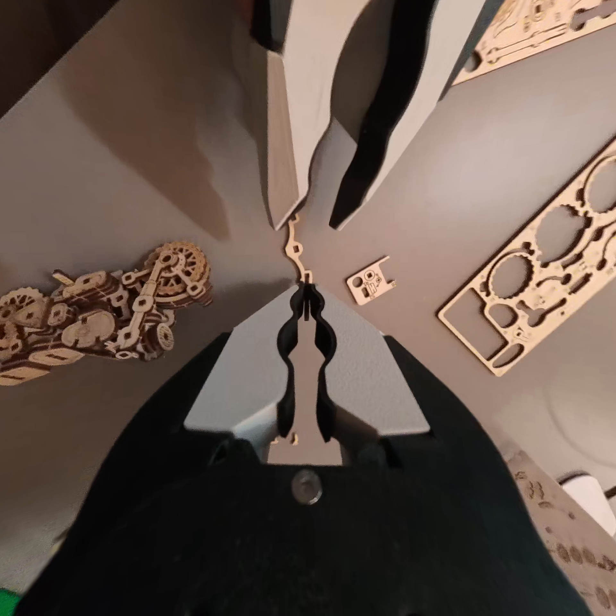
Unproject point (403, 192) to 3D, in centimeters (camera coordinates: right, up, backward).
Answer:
(5.9, 7.1, -16.0)

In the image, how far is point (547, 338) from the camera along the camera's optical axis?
8.47 inches

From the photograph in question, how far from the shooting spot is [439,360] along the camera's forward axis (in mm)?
207

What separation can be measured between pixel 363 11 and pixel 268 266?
0.382ft

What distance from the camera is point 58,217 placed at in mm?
138

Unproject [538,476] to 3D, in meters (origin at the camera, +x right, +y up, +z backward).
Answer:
(0.203, -0.148, -0.228)

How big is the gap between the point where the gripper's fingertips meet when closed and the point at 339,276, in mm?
29

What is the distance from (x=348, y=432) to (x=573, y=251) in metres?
0.23

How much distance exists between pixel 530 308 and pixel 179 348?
0.26 metres

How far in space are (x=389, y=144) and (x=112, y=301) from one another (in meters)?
0.15

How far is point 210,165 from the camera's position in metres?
0.14

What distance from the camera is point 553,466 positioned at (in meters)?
0.27

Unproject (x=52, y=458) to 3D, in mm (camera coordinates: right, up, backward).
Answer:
(-183, -108, -185)

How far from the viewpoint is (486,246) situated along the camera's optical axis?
180 millimetres

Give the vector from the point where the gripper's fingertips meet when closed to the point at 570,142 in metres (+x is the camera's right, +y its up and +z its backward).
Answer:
(0.166, 0.090, -0.011)

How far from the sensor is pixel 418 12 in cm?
7.9

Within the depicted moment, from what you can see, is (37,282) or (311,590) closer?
(311,590)

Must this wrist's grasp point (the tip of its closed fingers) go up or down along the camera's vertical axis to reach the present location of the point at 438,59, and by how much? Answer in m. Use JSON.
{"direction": "up", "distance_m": 0.071}

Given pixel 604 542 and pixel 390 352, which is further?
pixel 604 542

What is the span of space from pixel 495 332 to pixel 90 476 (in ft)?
1.09

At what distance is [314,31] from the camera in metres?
0.07

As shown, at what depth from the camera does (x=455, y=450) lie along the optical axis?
0.06 m

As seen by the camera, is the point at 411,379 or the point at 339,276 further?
the point at 339,276

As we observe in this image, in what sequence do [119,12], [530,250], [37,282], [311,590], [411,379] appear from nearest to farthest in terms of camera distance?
[311,590]
[411,379]
[119,12]
[37,282]
[530,250]

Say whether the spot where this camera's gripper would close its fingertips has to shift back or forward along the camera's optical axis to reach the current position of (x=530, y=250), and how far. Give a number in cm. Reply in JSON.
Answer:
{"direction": "forward", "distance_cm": 3.2}

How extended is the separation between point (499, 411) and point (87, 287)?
1.051ft

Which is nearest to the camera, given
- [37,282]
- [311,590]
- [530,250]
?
[311,590]
